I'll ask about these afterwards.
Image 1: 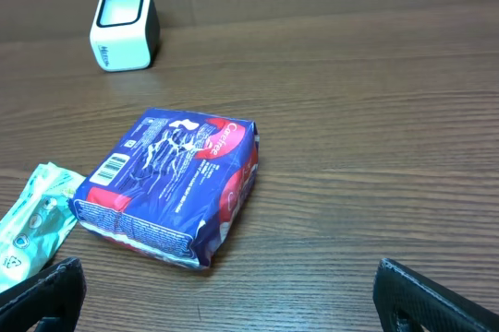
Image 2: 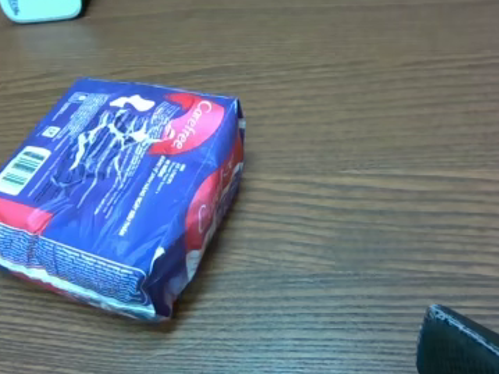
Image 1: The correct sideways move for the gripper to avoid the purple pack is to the right.
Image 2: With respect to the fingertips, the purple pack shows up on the left side of the frame.
